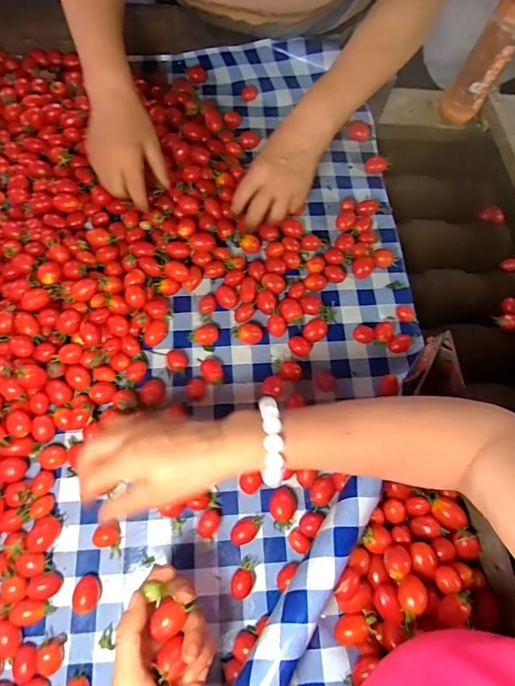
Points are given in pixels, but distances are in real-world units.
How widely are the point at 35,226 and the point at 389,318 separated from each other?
48.3 cm

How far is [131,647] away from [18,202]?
54.5 cm

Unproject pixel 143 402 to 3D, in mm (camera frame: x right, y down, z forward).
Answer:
(-130, 68, 492)

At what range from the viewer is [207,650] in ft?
1.185

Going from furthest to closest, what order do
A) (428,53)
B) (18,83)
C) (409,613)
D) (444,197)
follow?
(428,53) > (444,197) > (18,83) > (409,613)

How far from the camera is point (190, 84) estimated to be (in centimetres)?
70.8

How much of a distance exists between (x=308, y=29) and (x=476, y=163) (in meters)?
0.358

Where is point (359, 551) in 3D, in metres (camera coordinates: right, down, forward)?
(0.097, 0.199, 0.421)

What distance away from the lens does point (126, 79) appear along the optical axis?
0.521m

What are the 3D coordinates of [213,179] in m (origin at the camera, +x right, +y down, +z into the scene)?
(-0.064, -0.236, 0.618)

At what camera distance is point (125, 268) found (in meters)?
0.541

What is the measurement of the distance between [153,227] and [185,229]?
0.056m

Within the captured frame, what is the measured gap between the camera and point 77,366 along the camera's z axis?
0.512m

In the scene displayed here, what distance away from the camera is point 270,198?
548 millimetres

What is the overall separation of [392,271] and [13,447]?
1.709ft

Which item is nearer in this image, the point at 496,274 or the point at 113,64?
the point at 113,64

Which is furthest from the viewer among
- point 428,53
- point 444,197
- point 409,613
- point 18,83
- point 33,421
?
point 428,53

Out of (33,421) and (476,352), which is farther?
(476,352)

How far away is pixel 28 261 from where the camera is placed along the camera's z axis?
54.8 cm

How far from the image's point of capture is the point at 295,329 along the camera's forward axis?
555 mm

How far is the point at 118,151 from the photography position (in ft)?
1.701

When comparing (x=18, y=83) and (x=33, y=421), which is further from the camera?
(x=18, y=83)

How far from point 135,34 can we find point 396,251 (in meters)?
0.551
